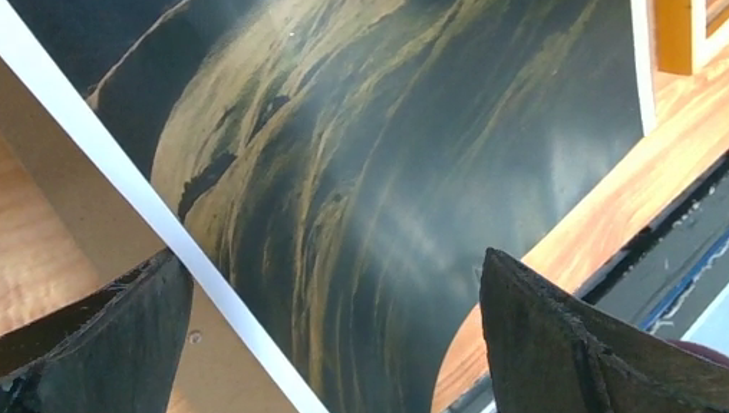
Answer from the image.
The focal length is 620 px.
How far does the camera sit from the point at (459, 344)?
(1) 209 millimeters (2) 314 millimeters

(2) 314 millimeters

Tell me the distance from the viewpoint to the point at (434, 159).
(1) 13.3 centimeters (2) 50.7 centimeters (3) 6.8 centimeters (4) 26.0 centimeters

(4) 26.0 centimeters

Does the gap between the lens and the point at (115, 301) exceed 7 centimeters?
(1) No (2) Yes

(2) Yes

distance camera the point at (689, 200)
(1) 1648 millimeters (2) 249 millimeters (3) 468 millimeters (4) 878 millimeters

(3) 468 millimeters

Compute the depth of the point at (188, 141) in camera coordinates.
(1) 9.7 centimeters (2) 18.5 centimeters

(2) 18.5 centimeters

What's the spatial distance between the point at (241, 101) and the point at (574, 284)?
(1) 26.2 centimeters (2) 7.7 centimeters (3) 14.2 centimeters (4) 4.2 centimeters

(1) 26.2 centimeters

